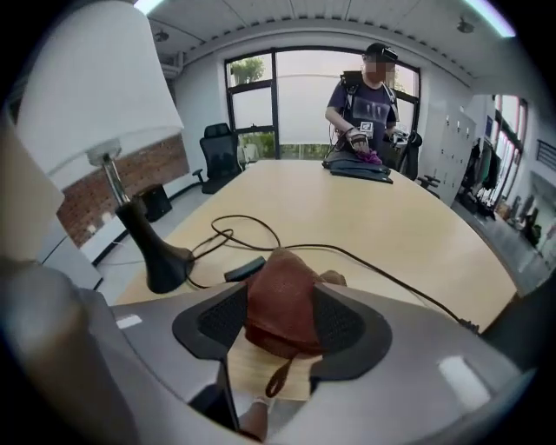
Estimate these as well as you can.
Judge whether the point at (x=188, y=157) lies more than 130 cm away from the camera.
yes

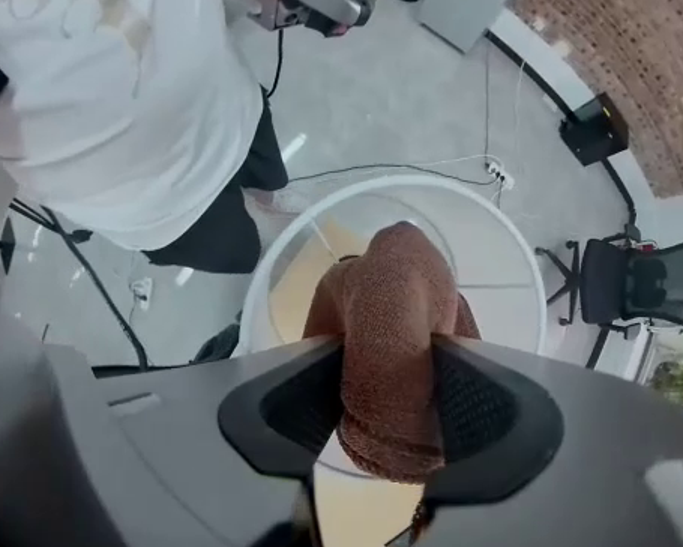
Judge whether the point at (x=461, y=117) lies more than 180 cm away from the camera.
no

